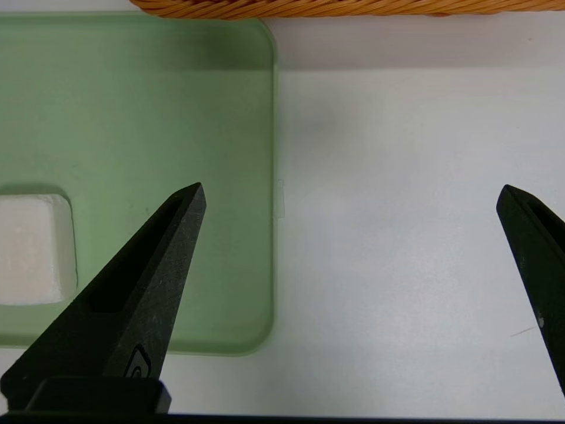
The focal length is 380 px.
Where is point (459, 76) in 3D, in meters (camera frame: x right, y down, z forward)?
(0.138, -0.106, 0.286)

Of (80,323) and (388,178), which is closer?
(80,323)

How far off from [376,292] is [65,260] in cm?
25.1

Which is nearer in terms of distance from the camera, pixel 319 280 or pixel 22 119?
pixel 319 280

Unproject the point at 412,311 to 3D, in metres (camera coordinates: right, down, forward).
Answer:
(0.105, 0.081, 0.300)

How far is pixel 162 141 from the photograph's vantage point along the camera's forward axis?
0.319 meters

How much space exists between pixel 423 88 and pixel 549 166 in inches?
4.58

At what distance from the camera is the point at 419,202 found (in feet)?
0.966

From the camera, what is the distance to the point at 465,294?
29.3 centimetres

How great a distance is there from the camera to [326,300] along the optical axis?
1.013 ft

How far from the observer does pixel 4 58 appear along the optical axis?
333 millimetres

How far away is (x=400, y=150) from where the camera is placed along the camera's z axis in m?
0.295

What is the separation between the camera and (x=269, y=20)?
0.303m

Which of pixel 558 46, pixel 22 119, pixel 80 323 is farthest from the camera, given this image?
pixel 22 119

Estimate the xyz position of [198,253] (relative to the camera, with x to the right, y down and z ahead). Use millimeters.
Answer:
(-68, 34, 320)

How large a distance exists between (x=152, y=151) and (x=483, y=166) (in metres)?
0.265

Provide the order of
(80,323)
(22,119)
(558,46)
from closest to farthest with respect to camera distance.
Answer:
(80,323)
(558,46)
(22,119)

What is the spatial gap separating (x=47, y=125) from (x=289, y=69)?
204 mm

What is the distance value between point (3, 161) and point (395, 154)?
324 mm

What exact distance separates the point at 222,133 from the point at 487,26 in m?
0.223

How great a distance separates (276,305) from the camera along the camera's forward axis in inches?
12.37

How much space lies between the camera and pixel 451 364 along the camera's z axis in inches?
11.70

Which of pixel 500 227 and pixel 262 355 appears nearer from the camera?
pixel 500 227
